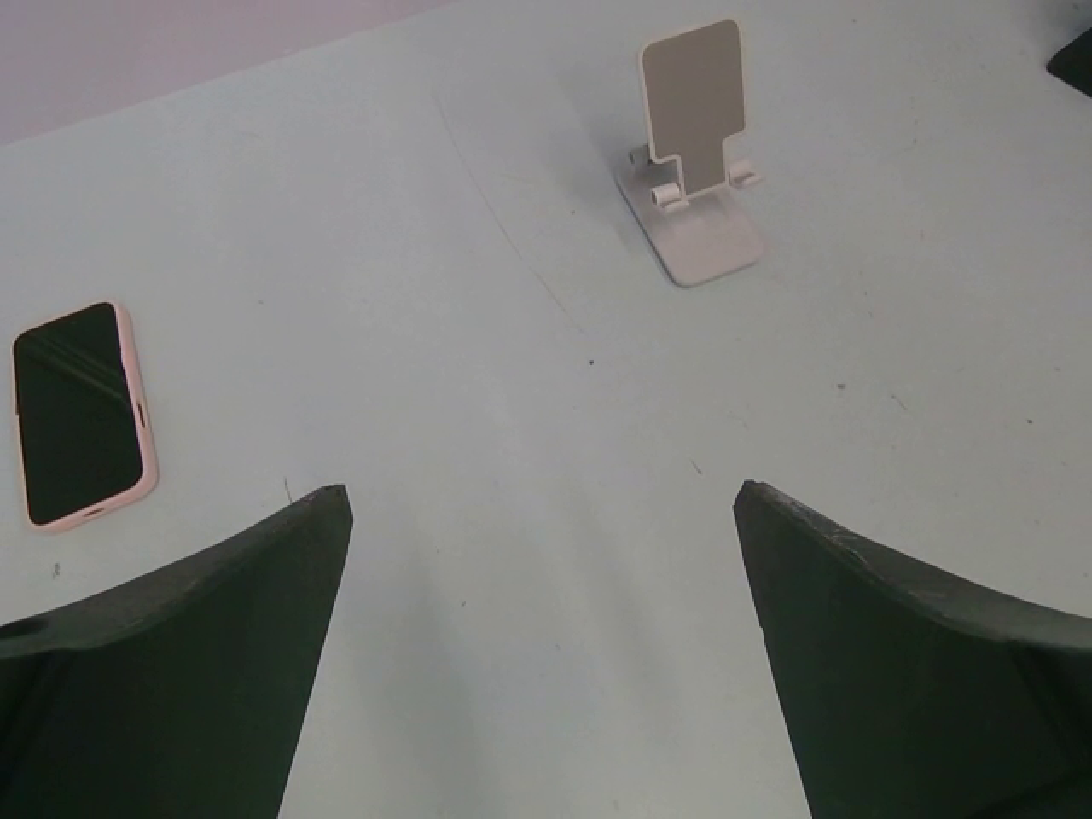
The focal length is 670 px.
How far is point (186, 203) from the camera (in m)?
0.49
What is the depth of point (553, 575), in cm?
36.2
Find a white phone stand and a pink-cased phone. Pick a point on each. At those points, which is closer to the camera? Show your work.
White phone stand: pixel (695, 69), depth ~ 37.4 cm
Pink-cased phone: pixel (130, 365), depth ~ 42.1 cm
Depths: 37.4 < 42.1
Closer: white phone stand
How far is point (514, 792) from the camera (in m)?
0.32
